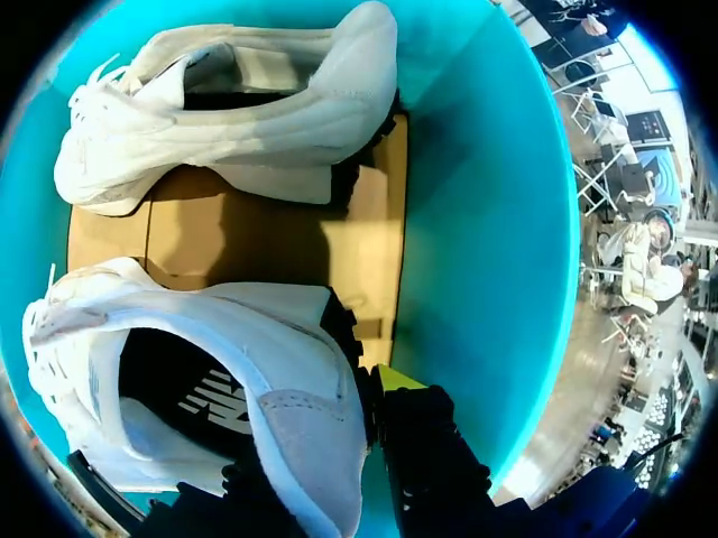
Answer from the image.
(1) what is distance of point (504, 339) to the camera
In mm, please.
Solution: 80 millimetres
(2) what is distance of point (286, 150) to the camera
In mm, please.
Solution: 96 millimetres
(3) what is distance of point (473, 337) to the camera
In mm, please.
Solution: 99 millimetres
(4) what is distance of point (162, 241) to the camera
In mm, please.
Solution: 139 millimetres
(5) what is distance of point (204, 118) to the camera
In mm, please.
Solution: 62 millimetres
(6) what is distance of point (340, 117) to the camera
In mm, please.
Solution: 80 millimetres
